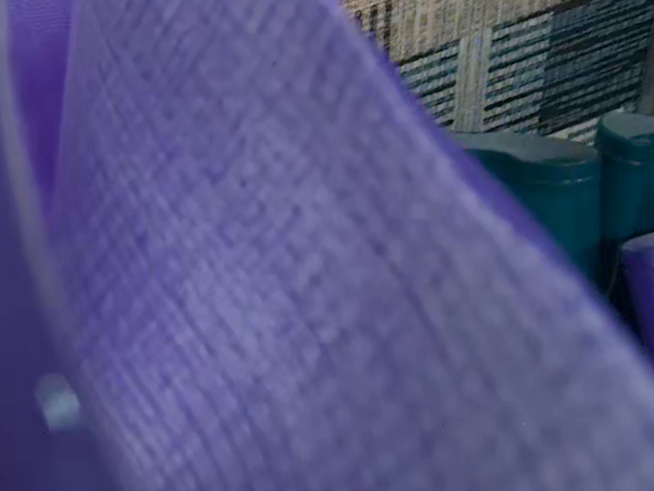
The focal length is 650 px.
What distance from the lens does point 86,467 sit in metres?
0.088

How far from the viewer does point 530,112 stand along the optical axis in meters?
0.778

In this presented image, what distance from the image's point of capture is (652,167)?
1.647 ft

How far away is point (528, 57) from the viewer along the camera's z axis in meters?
0.732
